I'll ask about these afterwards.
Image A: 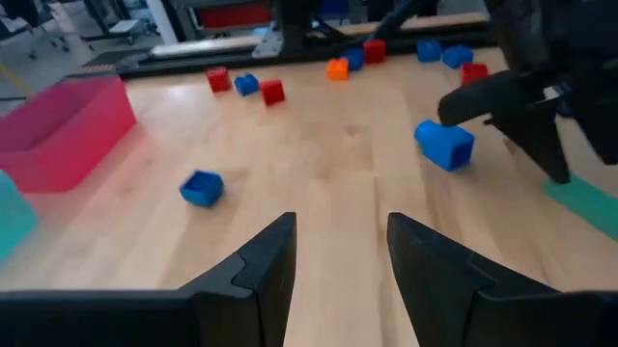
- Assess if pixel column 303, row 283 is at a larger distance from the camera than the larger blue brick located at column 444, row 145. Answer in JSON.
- {"value": false}
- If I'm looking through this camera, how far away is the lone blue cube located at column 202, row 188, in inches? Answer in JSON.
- {"value_in": 12.7}
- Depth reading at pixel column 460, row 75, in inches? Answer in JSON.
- {"value_in": 17.9}
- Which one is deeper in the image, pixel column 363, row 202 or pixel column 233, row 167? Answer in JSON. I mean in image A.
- {"value": "pixel column 233, row 167"}
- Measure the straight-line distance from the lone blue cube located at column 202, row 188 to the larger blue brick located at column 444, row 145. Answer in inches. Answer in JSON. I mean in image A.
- {"value_in": 9.7}
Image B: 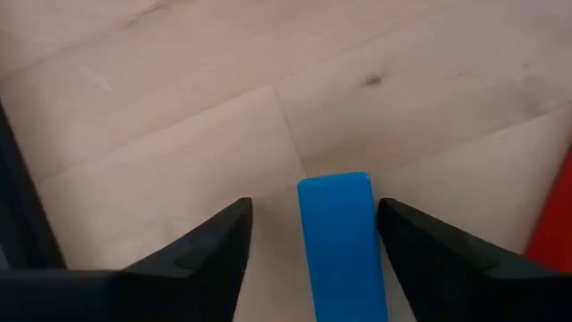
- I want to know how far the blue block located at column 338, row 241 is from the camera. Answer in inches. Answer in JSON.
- {"value_in": 3.5}
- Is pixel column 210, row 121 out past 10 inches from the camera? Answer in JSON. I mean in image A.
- {"value": true}
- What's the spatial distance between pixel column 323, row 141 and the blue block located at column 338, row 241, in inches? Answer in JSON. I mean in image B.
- {"value_in": 1.3}
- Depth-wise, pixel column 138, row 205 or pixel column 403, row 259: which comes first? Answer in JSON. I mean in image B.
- {"value": "pixel column 403, row 259"}
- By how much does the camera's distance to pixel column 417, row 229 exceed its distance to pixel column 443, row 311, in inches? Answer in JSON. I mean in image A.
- {"value_in": 0.8}
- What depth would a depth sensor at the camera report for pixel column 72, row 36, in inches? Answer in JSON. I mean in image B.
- {"value_in": 4.3}
